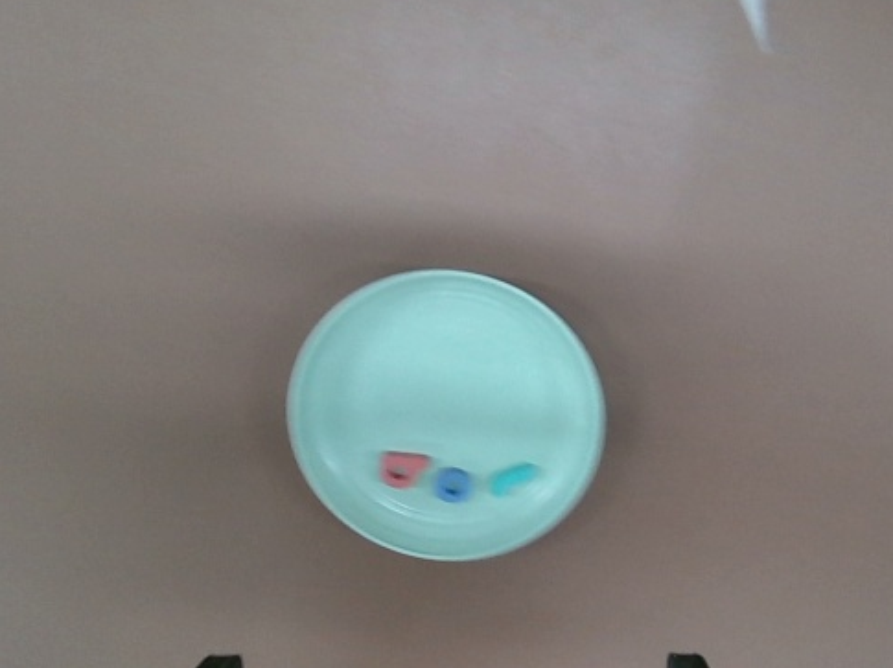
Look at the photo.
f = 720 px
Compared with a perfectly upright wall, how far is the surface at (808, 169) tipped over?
approximately 90 degrees
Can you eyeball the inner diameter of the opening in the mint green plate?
approximately 191 millimeters
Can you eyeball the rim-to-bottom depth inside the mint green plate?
approximately 22 millimeters
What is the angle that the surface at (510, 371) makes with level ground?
approximately 3 degrees
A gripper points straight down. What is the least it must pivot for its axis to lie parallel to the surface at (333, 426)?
approximately 68 degrees
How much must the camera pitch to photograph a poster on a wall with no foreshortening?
approximately 75 degrees
